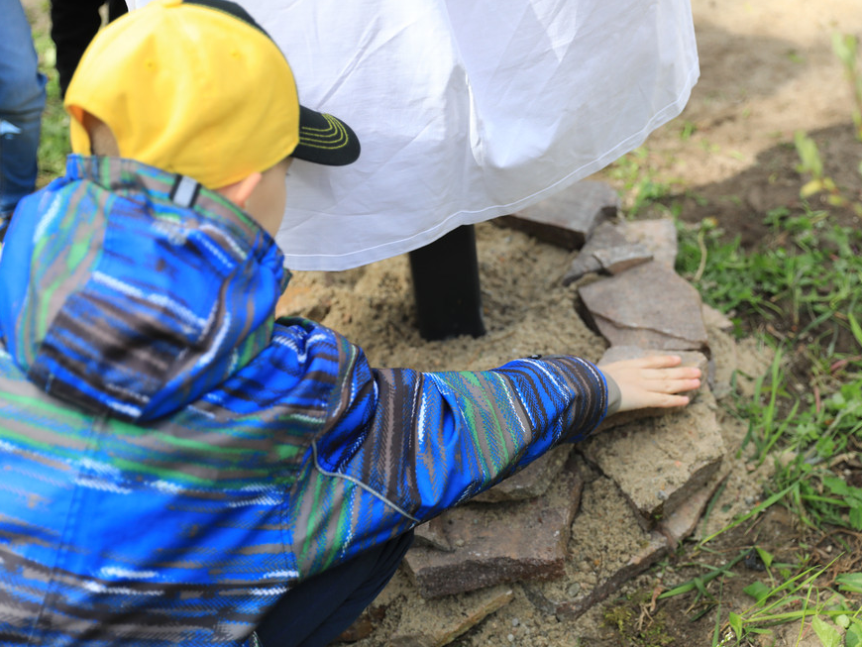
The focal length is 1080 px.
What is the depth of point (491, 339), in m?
1.457
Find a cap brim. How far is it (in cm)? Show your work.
Pixel: (325, 140)
Edge pixels: (299, 124), (357, 158)
Size in the image = sqrt((357 - 299)^2 + (158 - 124)^2) = 67 px
Actual size: about 6.3 cm
Distance from the camera = focal length * actual size / size in the image = 1080 * 6.3 / 67 = 101.6 cm
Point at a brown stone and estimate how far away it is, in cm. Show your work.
Pixel: (499, 543)
Edge pixels: (414, 579), (577, 507)
Size in the image = sqrt((577 - 414)^2 + (579 - 507)^2) = 178 px
Actual size: about 20.3 cm
Distance from the camera = focal length * actual size / size in the image = 1080 * 20.3 / 178 = 123.2 cm
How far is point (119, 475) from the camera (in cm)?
90.4
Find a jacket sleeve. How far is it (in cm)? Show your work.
Pixel: (427, 440)
Edge pixels: (293, 499), (599, 372)
Size in the image = sqrt((599 - 293)^2 + (499 - 372)^2) = 331 px
Actual size: about 32.3 cm
Distance from the camera = focal length * actual size / size in the image = 1080 * 32.3 / 331 = 105.4 cm
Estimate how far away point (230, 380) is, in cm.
93.7
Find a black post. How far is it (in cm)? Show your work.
Pixel: (448, 286)
Edge pixels: (448, 233), (449, 337)
Size in the image = sqrt((449 - 448)^2 + (337 - 233)^2) = 104 px
Actual size: about 13.4 cm
Distance from the camera = focal length * actual size / size in the image = 1080 * 13.4 / 104 = 139.2 cm
